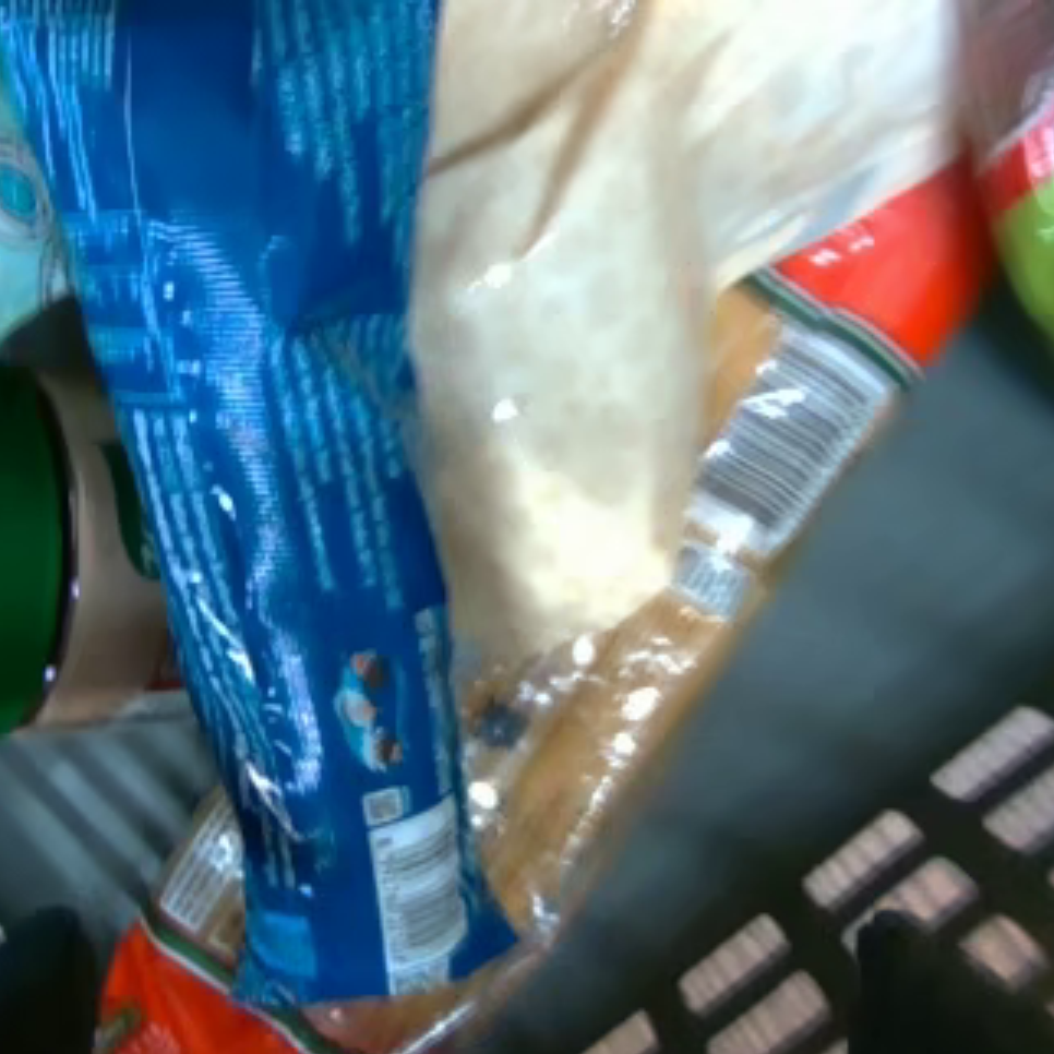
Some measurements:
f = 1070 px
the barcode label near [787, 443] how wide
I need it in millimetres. 25 mm
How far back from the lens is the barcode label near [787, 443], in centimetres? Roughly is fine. 21 cm
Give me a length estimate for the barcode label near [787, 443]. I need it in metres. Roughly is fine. 0.05 m
